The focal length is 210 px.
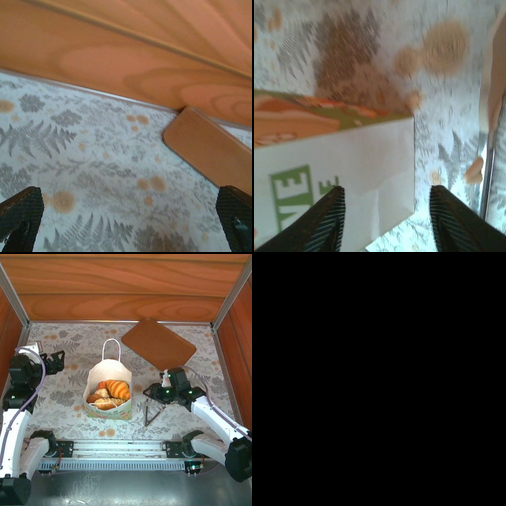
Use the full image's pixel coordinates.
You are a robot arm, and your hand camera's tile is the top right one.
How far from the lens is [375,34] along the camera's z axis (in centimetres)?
22.7

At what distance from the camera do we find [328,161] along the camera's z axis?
142 mm

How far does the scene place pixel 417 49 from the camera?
0.634 ft

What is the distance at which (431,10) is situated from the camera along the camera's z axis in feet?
0.583

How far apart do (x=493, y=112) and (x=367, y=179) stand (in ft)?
0.371

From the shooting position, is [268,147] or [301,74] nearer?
[268,147]

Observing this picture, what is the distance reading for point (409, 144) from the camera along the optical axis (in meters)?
0.207

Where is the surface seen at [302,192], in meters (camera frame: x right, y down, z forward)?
(-0.050, 0.043, 0.131)

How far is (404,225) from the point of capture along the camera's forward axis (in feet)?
0.785

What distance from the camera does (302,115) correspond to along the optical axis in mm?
155

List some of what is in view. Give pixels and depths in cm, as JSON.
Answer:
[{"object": "bag", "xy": [319, 168], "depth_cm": 13.8}]

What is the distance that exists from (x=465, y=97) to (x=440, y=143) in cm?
4.8

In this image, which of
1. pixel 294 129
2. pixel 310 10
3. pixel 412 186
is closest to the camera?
pixel 294 129

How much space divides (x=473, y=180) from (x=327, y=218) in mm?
141

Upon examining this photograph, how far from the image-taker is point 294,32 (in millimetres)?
357

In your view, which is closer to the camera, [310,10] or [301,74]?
[310,10]

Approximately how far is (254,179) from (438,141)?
148 mm

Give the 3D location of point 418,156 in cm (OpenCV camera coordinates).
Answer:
(4.0, 3.1, 21.1)
